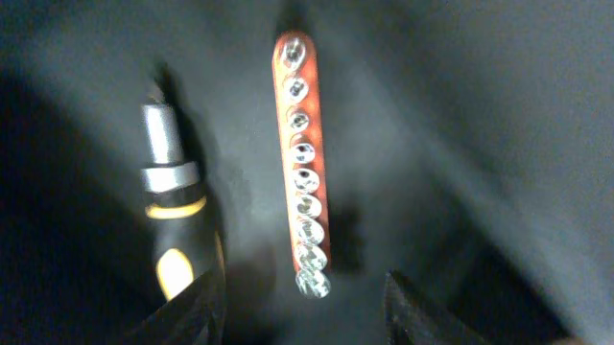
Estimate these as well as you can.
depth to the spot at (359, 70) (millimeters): 150
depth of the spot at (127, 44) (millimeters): 143
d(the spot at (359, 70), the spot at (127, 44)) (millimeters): 109
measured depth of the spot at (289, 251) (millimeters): 185
